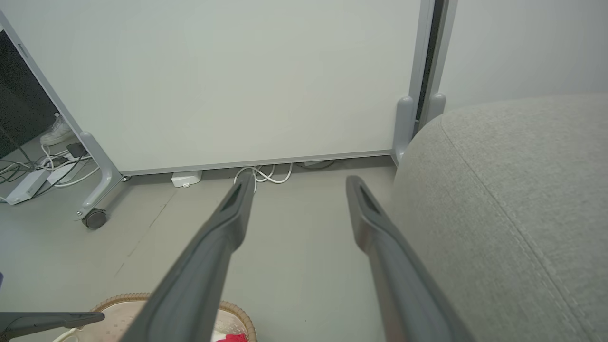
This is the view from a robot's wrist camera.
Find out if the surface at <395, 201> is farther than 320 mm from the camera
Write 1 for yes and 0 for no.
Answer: 1
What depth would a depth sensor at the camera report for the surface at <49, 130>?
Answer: The depth is 1370 mm.
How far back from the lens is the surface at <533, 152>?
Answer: Estimated at 205 mm.
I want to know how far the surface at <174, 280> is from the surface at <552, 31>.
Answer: It's about 799 mm.
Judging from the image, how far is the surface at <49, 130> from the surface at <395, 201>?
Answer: Around 2004 mm.
